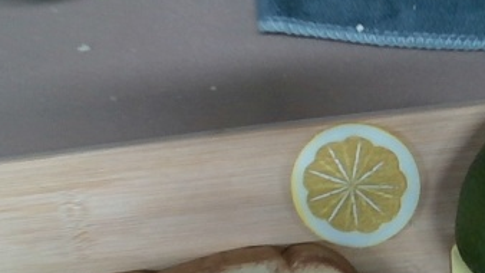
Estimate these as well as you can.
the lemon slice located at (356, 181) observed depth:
25 cm
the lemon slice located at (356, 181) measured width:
6 cm
